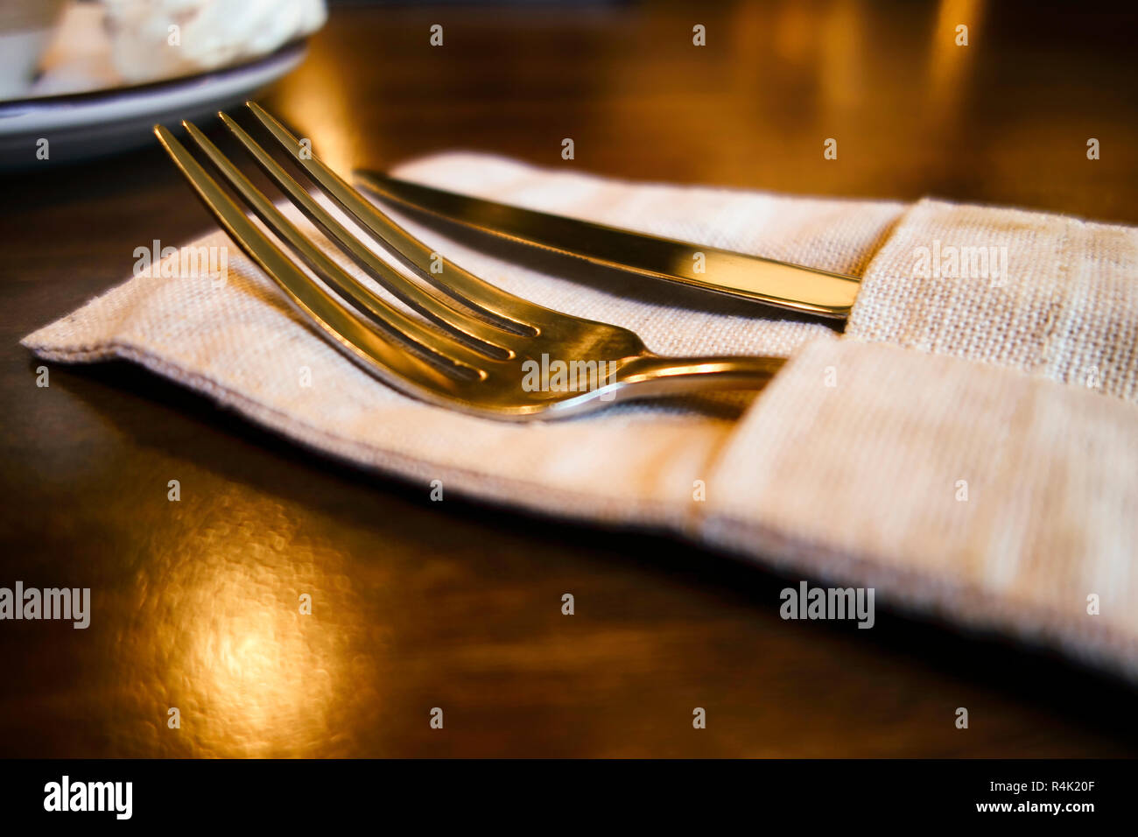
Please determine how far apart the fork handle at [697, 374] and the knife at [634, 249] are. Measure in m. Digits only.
0.035
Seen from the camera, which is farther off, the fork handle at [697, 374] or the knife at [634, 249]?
knife
